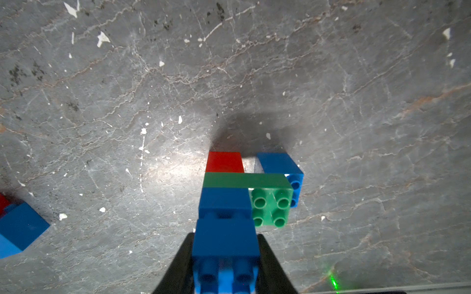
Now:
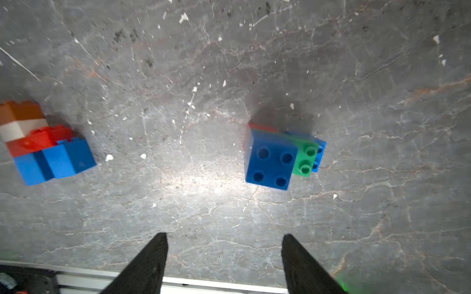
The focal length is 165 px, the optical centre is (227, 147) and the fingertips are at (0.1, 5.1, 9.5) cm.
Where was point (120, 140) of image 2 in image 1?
[69, 198]
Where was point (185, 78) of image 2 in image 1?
[127, 119]
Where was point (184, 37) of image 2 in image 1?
[111, 67]
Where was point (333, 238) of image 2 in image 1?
[322, 253]
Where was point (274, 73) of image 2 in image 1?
[241, 100]
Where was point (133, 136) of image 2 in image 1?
[83, 191]
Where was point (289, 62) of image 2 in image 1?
[259, 84]
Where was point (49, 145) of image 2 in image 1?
out of view
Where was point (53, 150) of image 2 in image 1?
out of view
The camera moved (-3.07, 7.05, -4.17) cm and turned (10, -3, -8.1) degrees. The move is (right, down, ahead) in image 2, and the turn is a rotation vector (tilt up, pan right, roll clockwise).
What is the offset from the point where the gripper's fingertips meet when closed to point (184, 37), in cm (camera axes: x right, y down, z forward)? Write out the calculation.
Same point in image 1: (111, 67)
Lens distortion: small, but non-square pixels can throw off triangulation
Depth ≈ 19.3 cm
Right of the camera ≈ -5.0 cm
Down from the camera ≈ -12.0 cm
Offset = (right, down, depth) − fingertips = (-5.0, -12.0, 19.3) − (0.1, 5.1, 9.5) = (-5.1, -17.1, 9.8) cm
If I closed now, would that point be between the fingertips? no
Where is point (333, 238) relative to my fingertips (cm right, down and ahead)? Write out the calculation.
Same point in image 1: (322, 253)
Lens distortion: small
Without the rotation = (322, 253) rotated by (-10, 3, 8.1) degrees = (329, 321)
Parallax in y = 321 − 238 = 83 px
Pixels from centre = 321 − 147 = 174 px
Depth = (focal length × move down − pixels from centre × move ahead) / parallax = (165 × 7.05 − 174 × (-4.17)) / 83 = (1163.25 − (-725.58)) / 83 = 1888.83 / 83 = 22.8 cm
Right of the camera ≈ 14.8 cm
Down from the camera ≈ 11.9 cm
Offset = (right, down, depth) − fingertips = (14.8, 11.9, 22.8) − (0.1, 5.1, 9.5) = (14.7, 6.8, 13.3) cm
If I closed now, would that point be between the fingertips? no
